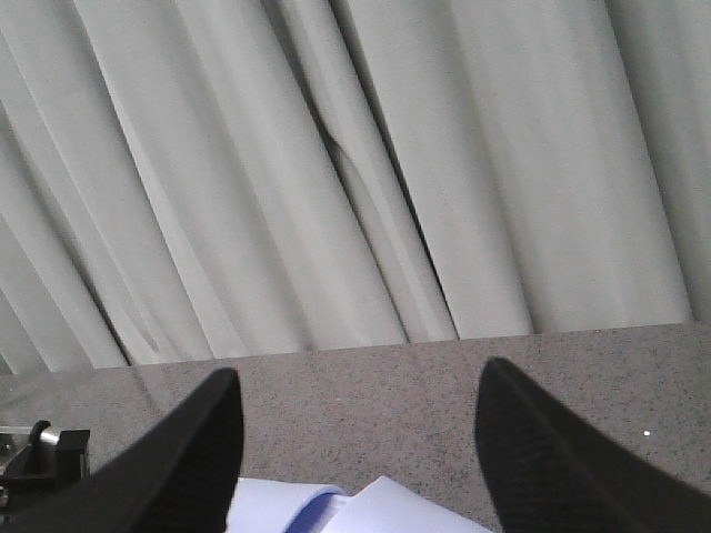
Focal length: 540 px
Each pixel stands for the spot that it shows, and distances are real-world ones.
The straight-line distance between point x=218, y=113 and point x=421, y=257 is 346 mm.
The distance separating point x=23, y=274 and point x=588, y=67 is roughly 1032 mm.
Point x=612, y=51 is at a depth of 519 mm.
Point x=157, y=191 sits 810 mm from the camera.
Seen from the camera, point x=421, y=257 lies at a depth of 690 mm.
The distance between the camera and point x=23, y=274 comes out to 1050 mm.
